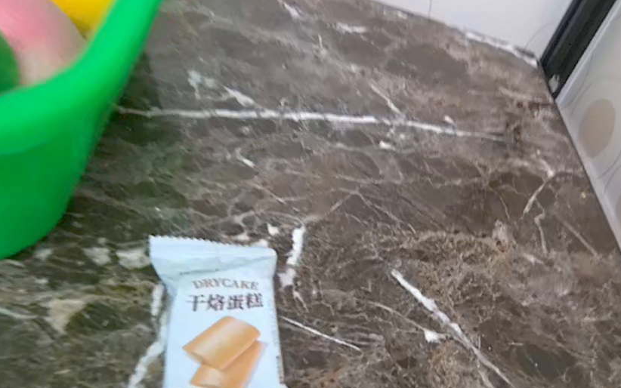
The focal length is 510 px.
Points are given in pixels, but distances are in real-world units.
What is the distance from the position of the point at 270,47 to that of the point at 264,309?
0.728 ft

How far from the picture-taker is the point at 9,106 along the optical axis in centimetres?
16.5

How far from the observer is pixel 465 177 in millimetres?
347

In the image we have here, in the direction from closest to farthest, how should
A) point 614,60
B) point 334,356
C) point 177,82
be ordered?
1. point 334,356
2. point 177,82
3. point 614,60

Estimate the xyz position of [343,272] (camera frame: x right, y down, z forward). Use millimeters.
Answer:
(20, 40, 271)

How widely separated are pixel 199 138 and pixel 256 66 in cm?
8.5

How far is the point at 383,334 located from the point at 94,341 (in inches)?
4.85

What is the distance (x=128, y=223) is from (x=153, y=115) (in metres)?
0.076

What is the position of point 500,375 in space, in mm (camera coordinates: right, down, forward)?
(99, 88, 243)

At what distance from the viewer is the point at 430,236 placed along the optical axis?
0.301m

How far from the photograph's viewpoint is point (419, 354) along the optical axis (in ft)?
0.801

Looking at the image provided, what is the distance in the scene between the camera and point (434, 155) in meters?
0.356

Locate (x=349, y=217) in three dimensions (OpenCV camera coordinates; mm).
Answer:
(25, 14, 299)

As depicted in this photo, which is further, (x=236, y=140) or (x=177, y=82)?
(x=177, y=82)

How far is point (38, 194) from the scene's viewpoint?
221mm

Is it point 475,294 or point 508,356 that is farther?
point 475,294

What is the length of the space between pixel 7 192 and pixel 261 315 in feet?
0.320

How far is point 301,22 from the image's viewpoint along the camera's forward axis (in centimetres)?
43.0

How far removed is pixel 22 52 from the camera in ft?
0.728

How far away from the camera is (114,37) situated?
0.644 feet

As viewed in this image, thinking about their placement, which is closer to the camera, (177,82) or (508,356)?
(508,356)

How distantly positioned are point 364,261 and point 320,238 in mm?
27

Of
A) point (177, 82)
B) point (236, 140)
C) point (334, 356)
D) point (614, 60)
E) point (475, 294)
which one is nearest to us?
point (334, 356)
